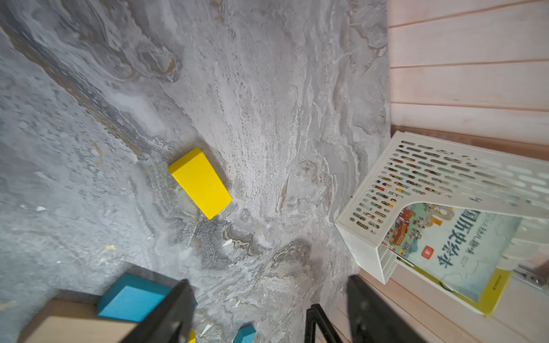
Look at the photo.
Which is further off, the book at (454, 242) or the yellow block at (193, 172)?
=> the book
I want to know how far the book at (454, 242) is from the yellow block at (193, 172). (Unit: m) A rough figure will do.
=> ~0.45 metres
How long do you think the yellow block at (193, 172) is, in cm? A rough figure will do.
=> ~6 centimetres
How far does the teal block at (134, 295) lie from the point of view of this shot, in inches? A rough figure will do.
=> ~7 inches
